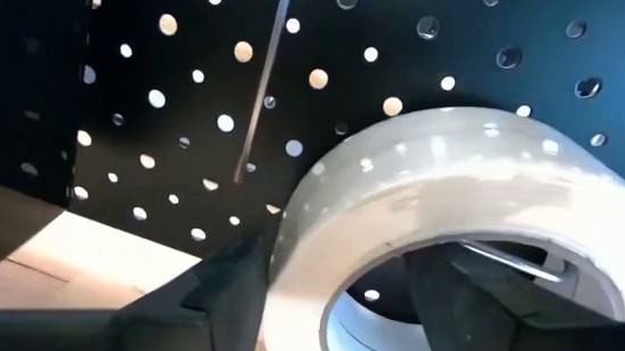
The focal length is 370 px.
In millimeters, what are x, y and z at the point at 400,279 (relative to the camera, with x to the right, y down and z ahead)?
(33, 39, 140)

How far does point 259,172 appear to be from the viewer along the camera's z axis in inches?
5.02

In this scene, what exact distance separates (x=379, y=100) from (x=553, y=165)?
4.9 cm

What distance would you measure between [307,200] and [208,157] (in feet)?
0.15

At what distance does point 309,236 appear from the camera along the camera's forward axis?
89 millimetres

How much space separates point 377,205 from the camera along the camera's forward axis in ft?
0.27

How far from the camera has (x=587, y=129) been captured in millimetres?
107

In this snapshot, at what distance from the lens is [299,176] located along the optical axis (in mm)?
125

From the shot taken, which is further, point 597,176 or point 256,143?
point 256,143

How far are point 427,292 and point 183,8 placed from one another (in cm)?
10.3

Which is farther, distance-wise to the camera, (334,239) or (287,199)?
(287,199)

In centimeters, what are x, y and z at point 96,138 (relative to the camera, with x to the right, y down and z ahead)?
(-7.9, -1.3, 13.1)

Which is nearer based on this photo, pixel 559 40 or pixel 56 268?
pixel 559 40

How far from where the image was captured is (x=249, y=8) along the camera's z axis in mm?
105

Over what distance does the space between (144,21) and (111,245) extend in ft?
0.36

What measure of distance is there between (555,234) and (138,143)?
5.03 inches

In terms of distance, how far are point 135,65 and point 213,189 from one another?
0.05 metres

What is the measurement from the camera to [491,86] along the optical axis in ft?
0.35

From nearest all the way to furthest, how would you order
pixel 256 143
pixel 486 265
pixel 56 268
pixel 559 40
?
pixel 486 265 < pixel 559 40 < pixel 256 143 < pixel 56 268

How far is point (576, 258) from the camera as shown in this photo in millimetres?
88

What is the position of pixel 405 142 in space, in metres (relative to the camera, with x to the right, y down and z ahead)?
(0.023, -0.008, 0.094)

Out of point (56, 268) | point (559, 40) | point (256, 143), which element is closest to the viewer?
point (559, 40)

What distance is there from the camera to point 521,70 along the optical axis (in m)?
0.10
